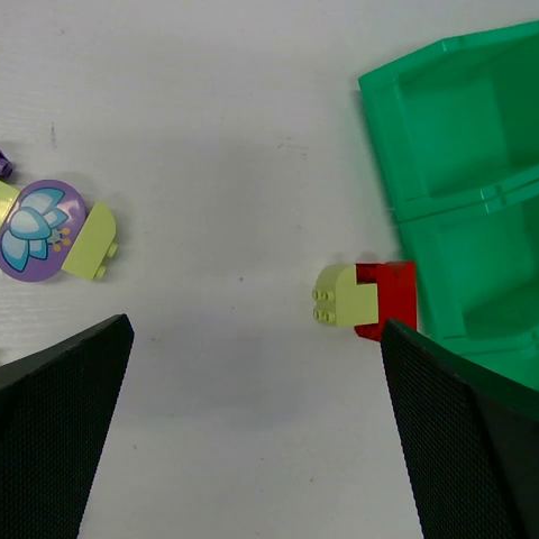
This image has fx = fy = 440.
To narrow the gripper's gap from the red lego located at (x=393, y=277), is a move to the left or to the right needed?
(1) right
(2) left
1
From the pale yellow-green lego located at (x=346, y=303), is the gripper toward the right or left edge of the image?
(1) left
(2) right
1
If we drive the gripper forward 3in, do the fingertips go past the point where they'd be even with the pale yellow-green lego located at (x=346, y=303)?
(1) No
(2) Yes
1
